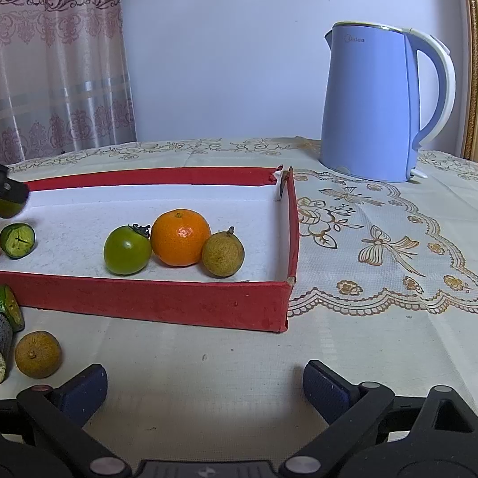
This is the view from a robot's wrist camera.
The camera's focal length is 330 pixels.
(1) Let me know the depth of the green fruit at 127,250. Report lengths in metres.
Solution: Approx. 0.212 metres.
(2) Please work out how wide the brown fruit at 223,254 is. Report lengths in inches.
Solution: Approx. 1.1 inches.
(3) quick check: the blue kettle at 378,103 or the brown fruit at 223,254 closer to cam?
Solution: The brown fruit.
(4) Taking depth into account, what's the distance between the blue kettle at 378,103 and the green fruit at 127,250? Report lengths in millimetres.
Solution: Approx. 368 millimetres.
